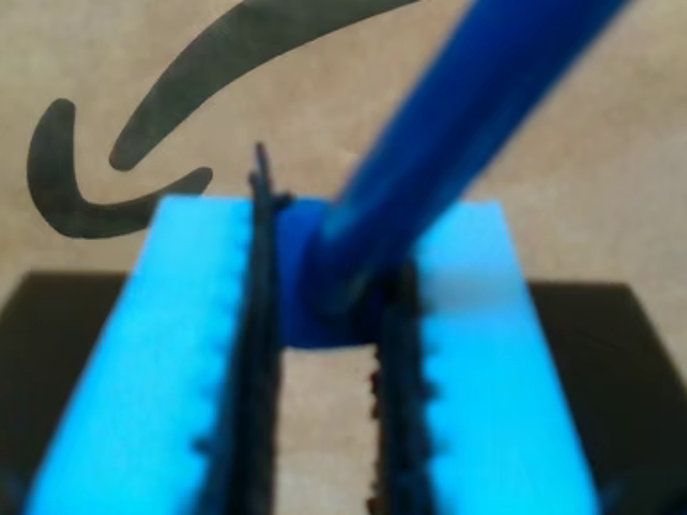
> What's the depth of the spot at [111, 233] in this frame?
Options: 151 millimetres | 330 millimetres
330 millimetres
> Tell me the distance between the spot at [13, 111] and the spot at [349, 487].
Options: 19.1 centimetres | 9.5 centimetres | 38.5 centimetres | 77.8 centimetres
19.1 centimetres
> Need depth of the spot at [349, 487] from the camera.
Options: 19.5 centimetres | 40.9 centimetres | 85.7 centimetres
40.9 centimetres
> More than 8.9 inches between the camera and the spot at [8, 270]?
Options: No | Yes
Yes
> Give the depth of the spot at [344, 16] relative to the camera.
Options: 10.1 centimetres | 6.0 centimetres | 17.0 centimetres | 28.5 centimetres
28.5 centimetres
